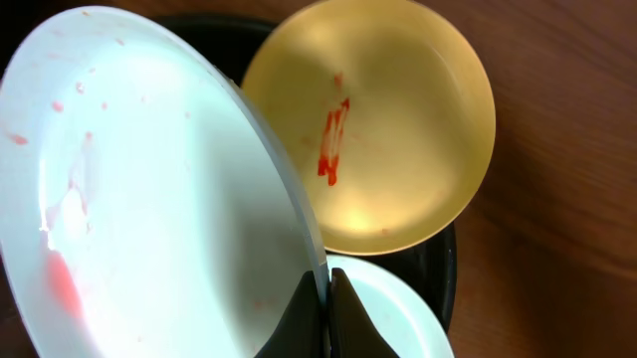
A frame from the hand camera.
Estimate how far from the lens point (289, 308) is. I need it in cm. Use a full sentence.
Measured from the camera, point (289, 308) is 7.1 cm away.
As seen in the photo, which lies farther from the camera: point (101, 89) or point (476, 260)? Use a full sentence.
Out of point (101, 89) and point (476, 260), the one further from the camera is point (476, 260).
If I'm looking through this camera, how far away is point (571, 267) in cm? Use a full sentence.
Relative to the camera, point (571, 267) sits at a depth of 29.6 cm.
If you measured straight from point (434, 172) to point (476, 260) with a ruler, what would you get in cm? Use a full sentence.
The estimated distance from point (476, 260) to point (434, 172) is 9.6 cm.
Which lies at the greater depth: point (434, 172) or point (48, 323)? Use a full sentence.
As for point (434, 172) and point (48, 323), the farther away is point (434, 172).
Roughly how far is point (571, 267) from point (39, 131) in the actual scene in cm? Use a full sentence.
From point (571, 267) to point (39, 131) it is 40.3 cm.
